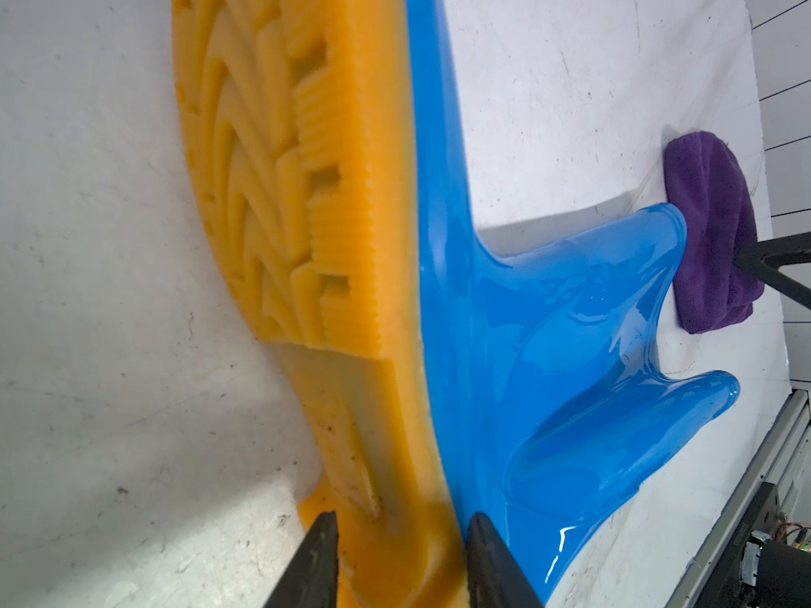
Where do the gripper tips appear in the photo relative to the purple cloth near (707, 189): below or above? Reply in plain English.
In the photo, the gripper tips are below the purple cloth near (707, 189).
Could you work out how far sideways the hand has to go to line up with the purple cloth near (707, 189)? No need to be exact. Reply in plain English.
The side-to-side move that centers the gripper on the purple cloth is 0.27 m right.
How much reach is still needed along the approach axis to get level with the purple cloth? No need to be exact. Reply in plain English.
The along-axis distance from the fingertips to the purple cloth works out to 0.25 m.
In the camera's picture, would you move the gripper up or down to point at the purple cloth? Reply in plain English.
Pointing the TCP at the purple cloth means moving it in the image up.
